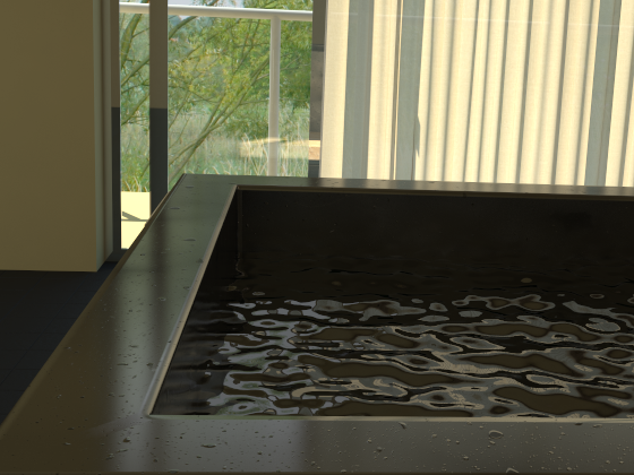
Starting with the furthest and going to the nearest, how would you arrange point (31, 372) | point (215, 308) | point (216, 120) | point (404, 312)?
point (216, 120) > point (31, 372) > point (404, 312) > point (215, 308)

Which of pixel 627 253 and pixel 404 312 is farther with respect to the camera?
pixel 627 253

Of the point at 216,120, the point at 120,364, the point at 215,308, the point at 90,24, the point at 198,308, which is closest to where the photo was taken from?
the point at 120,364

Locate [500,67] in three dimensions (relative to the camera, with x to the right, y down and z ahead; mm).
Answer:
(684, -634, 3681)

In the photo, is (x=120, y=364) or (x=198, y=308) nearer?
(x=120, y=364)

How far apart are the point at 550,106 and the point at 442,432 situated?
3.20 m

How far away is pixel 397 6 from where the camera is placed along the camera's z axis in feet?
11.8

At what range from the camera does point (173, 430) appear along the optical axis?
2.20 ft

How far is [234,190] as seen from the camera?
4.96 ft

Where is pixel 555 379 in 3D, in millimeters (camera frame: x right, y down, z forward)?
(261, 156, 1086)

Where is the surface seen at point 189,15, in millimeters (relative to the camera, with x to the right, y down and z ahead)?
(-479, -841, 3822)

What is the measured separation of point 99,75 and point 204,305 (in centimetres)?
290

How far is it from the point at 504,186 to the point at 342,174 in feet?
7.09

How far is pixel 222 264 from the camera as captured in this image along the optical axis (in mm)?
1296

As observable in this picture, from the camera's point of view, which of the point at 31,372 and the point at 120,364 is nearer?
the point at 120,364

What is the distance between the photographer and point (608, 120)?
371cm

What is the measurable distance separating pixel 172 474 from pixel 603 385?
61 centimetres

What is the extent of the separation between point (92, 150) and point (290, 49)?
832 mm

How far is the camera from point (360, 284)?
1.45 meters

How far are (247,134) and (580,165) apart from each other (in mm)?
1288

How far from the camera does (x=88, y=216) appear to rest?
12.5ft

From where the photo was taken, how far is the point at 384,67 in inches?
144

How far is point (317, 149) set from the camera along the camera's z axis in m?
3.93
